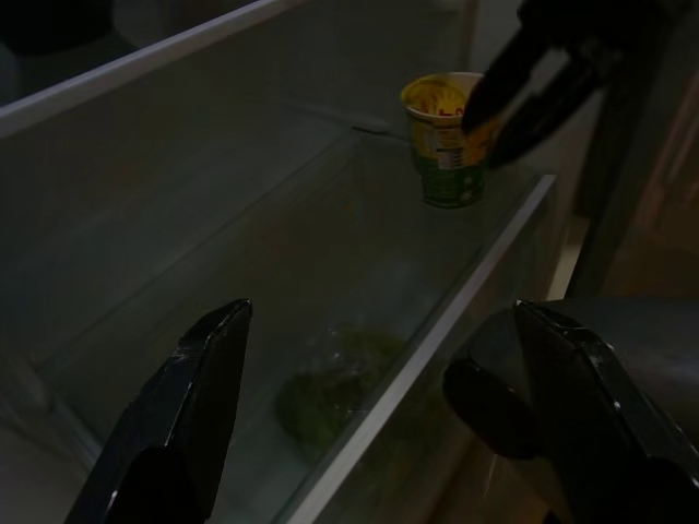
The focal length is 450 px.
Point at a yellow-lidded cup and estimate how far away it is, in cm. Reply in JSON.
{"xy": [442, 143], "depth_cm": 36.8}
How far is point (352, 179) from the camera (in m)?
0.549
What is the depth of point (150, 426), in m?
0.067
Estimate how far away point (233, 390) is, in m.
0.091
